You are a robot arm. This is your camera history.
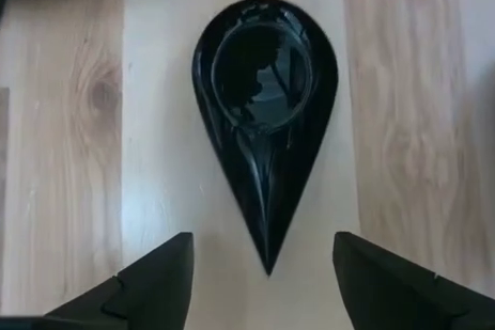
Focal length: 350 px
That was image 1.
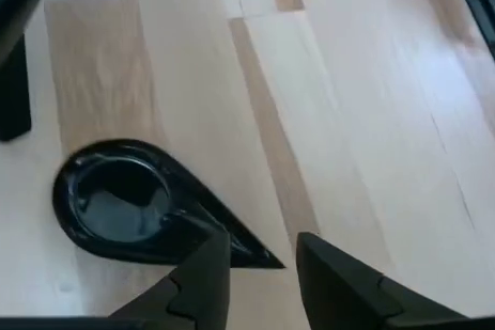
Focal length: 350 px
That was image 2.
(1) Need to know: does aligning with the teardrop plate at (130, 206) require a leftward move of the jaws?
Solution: Yes
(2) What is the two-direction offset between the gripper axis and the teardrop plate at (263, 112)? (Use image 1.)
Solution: Left by 0.0 in / up by 1.6 in
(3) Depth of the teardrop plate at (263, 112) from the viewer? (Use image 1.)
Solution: ~4.7 in
